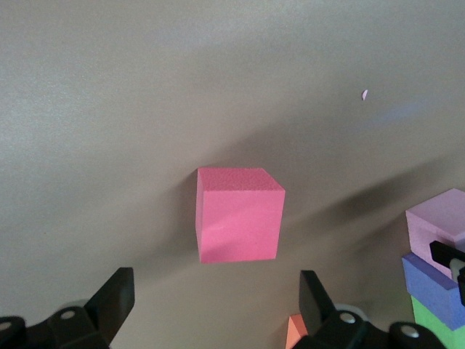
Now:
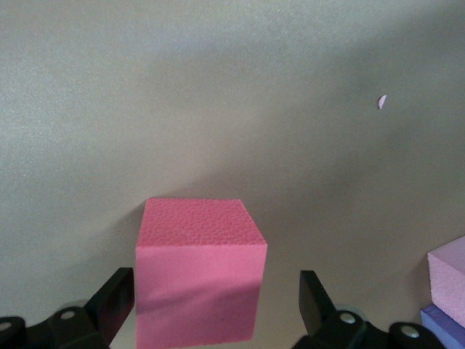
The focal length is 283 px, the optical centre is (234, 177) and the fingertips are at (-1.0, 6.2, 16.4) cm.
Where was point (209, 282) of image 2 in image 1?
[247, 215]
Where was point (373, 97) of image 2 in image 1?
[358, 91]
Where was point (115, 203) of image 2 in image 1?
[171, 173]
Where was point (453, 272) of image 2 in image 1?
[427, 225]
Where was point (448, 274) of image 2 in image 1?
[423, 227]
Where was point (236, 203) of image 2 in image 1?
[260, 170]
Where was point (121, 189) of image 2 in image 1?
[175, 162]
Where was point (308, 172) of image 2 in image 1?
[311, 148]
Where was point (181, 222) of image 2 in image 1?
[226, 180]
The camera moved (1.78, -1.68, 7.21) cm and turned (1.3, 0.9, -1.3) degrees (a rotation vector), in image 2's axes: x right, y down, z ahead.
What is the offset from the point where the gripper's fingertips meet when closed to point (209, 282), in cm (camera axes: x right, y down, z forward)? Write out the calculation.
In image 1: (247, 215)
Lens distortion: small
With the camera's turn undone = (247, 215) rotated by (-1.3, -0.9, 1.3) degrees = (242, 222)
Disparity in y = 222 - 282 = -60 px
Pixels from centre = 222 - 177 = 45 px
Depth = (focal length · move down - pixels from centre · move ahead) / disparity = (283 · (-1.68) - 45 · 7.21) / (-60) = (-475.44 - 324.45) / (-60) = -799.89 / (-60) = 13.3 cm
Right of the camera = (x - centre x) · depth / focal length = (209 - 234) · 13.3 / 283 = -1.2 cm
Down from the camera = (y - centre y) · depth / focal length = (282 - 177) · 13.3 / 283 = 4.9 cm
From the fingertips = (right, down, depth) - fingertips = (-1.2, 4.9, 13.3) - (-1.0, 6.2, 16.4) = (-0.2, -1.3, -3.1) cm
Between the fingers? maybe
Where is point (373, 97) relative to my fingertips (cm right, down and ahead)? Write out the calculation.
In image 1: (358, 91)
Lens distortion: small
With the camera's turn undone = (358, 91) rotated by (-1.3, -0.9, 1.3) degrees = (354, 101)
Disparity in x = 354 - 373 = -19 px
Pixels from centre = 354 - 234 = 120 px
Depth = (focal length · move right - pixels from centre · move ahead) / disparity = (283 · 1.78 - 120 · 7.21) / (-19) = (503.74 - 865.2) / (-19) = -361.46 / (-19) = 19.0 cm
Right of the camera = (x - centre x) · depth / focal length = (373 - 234) · 19.0 / 283 = 9.3 cm
Down from the camera = (y - centre y) · depth / focal length = (97 - 177) · 19.0 / 283 = -5.4 cm
From the fingertips = (right, down, depth) - fingertips = (9.3, -5.4, 19.0) - (-1.0, 6.2, 16.4) = (10.3, -11.6, 2.6) cm
Between the fingers? no
